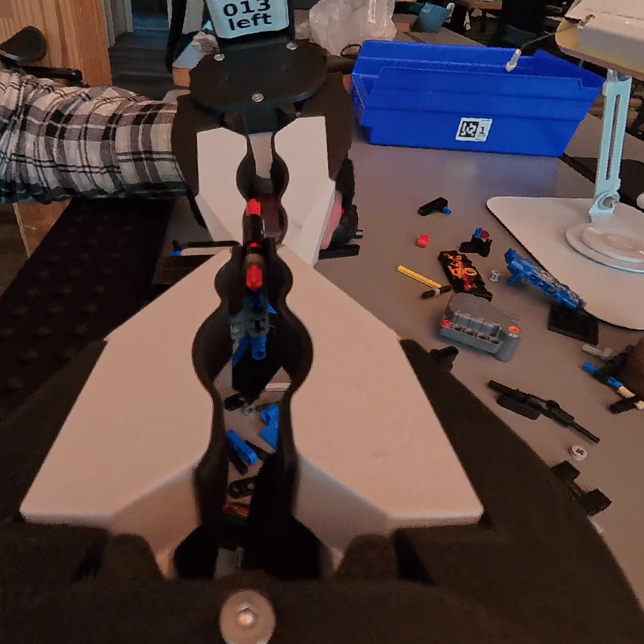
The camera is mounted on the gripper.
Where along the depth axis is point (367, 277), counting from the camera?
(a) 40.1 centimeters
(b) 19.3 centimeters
a

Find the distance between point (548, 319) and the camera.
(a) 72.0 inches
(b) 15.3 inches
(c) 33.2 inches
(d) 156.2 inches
b

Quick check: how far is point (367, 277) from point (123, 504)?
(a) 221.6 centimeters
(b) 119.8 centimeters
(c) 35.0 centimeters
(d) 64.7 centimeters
c

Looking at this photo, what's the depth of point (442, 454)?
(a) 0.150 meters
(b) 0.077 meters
b

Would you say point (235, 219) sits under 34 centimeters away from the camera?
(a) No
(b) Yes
b

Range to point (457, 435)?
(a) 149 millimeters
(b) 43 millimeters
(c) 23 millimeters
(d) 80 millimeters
d

